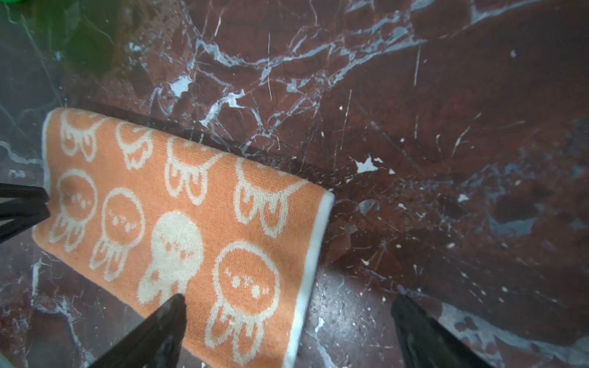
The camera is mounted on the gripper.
Q1. The orange-cream towel located at (x=172, y=216) sideways from the fingers: how far? In cm, please.
A1. 8.3 centimeters to the left.

